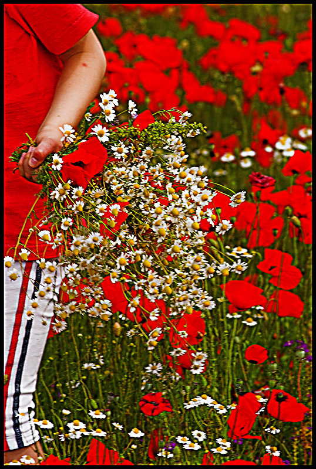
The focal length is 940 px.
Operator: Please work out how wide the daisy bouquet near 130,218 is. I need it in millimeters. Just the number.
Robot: 316
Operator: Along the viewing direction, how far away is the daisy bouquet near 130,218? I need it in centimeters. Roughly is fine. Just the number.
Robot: 133
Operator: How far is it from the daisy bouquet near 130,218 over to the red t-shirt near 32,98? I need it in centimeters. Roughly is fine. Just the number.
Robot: 29
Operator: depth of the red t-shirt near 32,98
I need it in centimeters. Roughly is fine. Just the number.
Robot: 147
